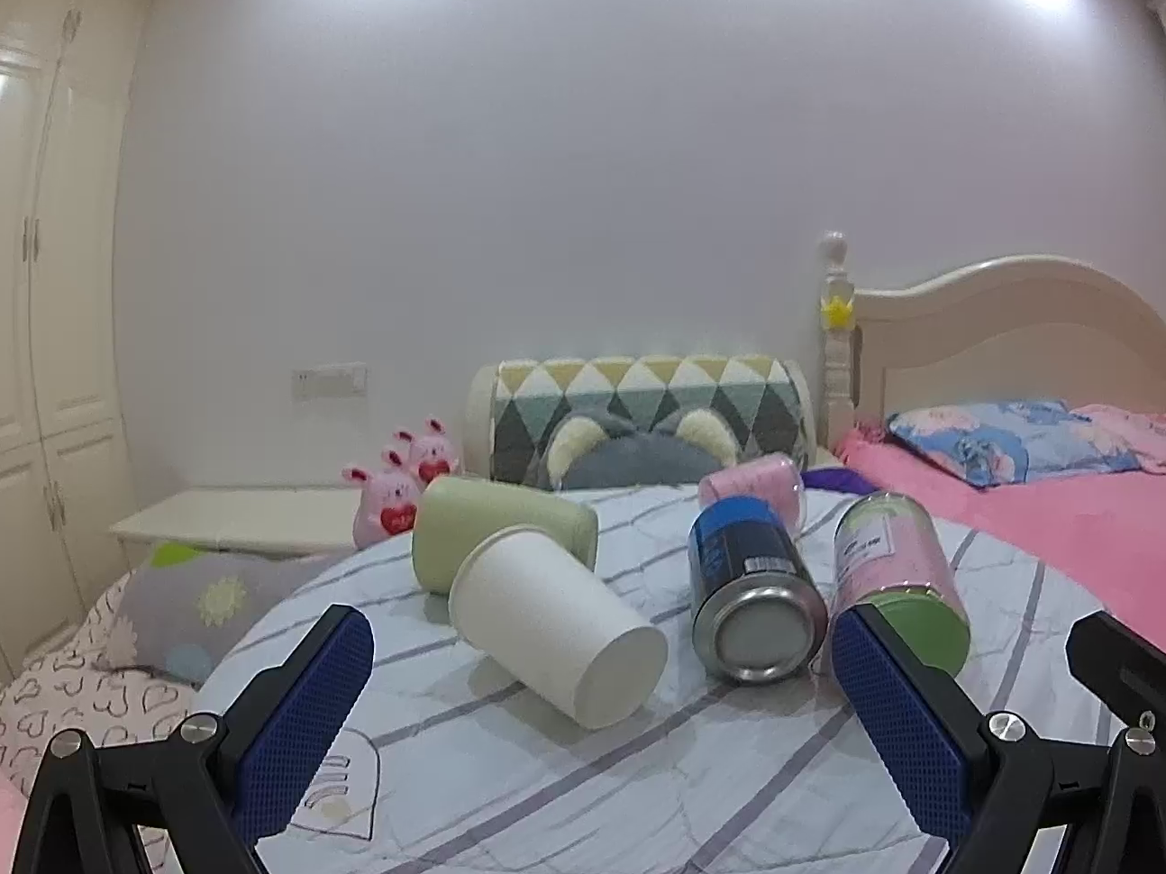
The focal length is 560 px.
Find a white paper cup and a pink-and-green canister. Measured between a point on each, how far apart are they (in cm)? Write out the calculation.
White paper cup: at (552, 635), depth ≈ 21.7 cm
Pink-and-green canister: at (894, 567), depth ≈ 21.7 cm
Gap in the image plane ≈ 15.1 cm
Depth gap = 21.7 - 21.7 = 0.0 cm
Distance = √(gap in the image plane² + depth gap²) = √(15.1² + 0.0²) = 15.1 cm
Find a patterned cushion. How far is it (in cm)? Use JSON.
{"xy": [646, 419], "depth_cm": 112.7}
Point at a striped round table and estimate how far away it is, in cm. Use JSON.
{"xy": [574, 827], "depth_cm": 16.3}
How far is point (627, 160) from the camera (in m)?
1.188
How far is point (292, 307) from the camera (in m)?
1.297
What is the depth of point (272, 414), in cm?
137.4
